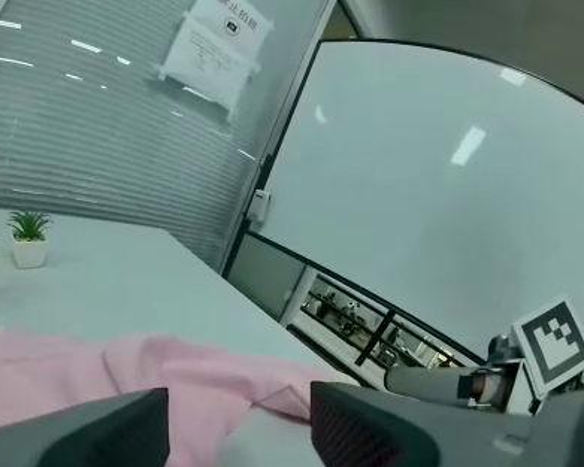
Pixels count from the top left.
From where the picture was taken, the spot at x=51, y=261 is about 0.232 meters away.
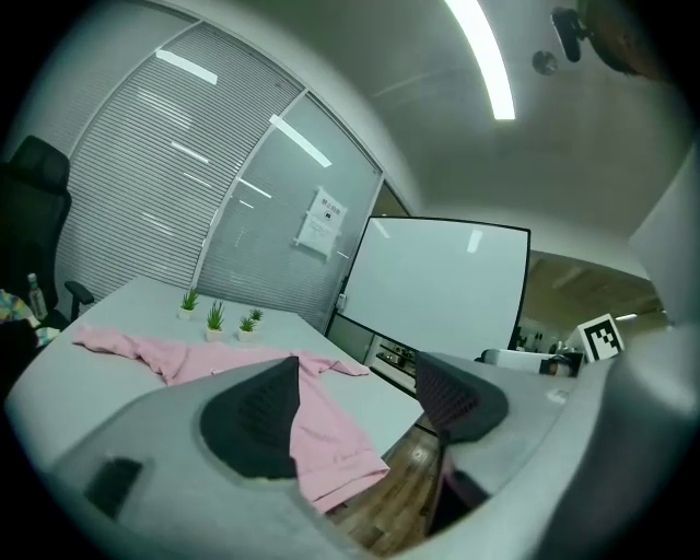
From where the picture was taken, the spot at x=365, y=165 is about 1.461 meters away.
